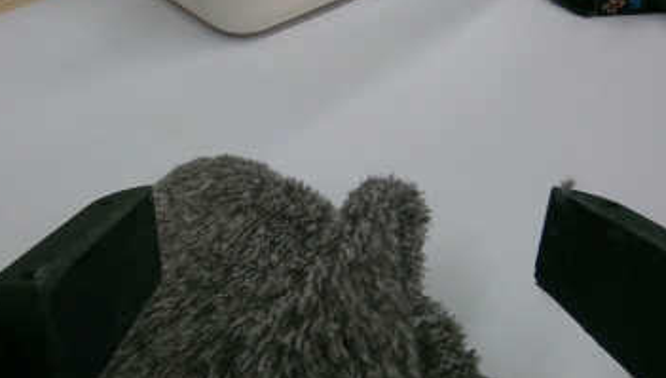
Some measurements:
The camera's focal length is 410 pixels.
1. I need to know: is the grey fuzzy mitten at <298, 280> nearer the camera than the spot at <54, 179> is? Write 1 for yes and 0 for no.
1
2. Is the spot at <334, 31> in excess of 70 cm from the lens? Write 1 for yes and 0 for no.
0
